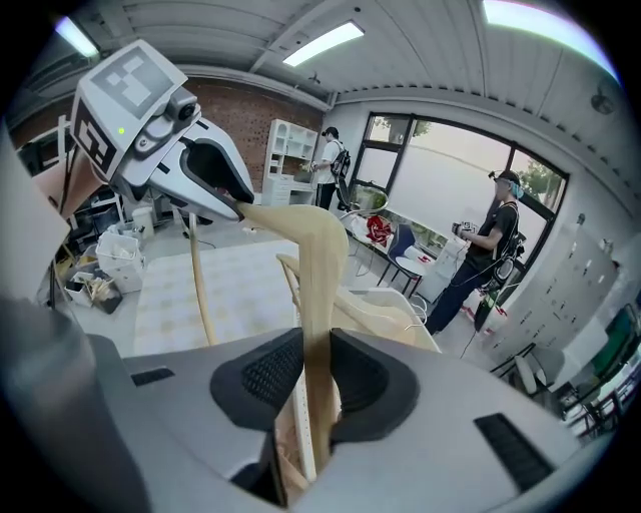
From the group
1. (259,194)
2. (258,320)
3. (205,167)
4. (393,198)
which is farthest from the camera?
(259,194)

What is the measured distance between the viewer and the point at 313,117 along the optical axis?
2.847 metres

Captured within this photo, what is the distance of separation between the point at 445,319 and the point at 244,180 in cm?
171.7

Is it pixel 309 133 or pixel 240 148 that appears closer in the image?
pixel 240 148

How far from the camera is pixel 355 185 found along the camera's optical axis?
3128 millimetres

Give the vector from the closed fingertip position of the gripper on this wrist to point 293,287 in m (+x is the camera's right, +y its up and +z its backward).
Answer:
(-0.036, -0.003, -0.152)

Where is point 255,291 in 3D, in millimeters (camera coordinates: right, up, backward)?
(-186, -106, -422)

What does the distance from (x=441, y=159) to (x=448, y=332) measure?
2478mm

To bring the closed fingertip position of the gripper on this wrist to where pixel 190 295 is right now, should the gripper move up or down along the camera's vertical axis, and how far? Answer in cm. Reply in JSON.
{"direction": "down", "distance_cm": 5.8}

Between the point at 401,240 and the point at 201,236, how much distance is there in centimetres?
268.2

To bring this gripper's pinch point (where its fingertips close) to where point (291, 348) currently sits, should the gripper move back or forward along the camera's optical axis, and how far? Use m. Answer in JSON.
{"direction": "back", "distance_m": 0.022}

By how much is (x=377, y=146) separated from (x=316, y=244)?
3384 mm

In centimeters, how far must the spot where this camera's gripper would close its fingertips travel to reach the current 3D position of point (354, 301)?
16.9

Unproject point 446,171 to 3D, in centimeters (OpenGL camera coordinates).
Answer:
(198.0, 129.7, -176.9)

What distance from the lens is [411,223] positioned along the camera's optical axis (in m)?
2.442

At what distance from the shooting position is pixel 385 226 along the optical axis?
179.6 cm

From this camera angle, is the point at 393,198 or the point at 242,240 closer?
the point at 242,240

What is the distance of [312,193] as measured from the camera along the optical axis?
133.72 inches

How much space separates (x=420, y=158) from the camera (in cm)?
201.2

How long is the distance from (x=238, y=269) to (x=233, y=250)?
11.6 centimetres

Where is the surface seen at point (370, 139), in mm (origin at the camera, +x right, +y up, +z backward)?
(1046, 2362, -2577)

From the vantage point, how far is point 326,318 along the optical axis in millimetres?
109

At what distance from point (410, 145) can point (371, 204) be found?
1338 millimetres

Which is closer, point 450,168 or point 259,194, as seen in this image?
point 450,168

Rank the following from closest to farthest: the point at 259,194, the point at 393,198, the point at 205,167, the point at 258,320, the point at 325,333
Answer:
1. the point at 325,333
2. the point at 205,167
3. the point at 258,320
4. the point at 393,198
5. the point at 259,194

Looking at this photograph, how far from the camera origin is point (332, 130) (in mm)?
2099

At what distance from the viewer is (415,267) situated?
1.602 meters
